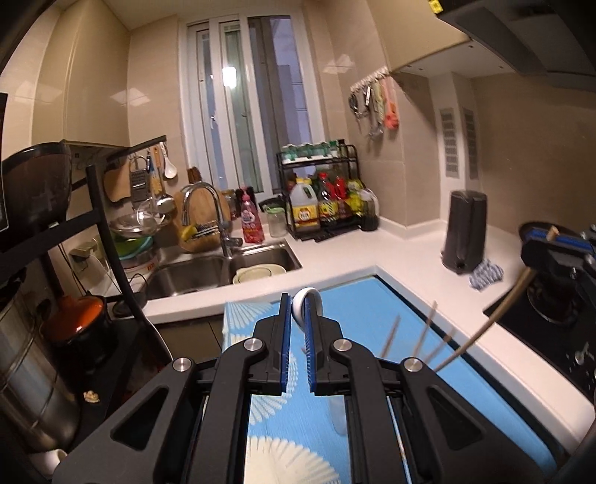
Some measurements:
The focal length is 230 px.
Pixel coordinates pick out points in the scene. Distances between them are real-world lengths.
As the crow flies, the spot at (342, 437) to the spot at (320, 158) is 106.7 cm.
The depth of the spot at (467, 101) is 61.6 cm.
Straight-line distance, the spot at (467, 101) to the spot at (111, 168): 175.9 cm.
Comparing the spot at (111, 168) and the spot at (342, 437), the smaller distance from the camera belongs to the spot at (342, 437).
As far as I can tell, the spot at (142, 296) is 71.8 cm from the camera.
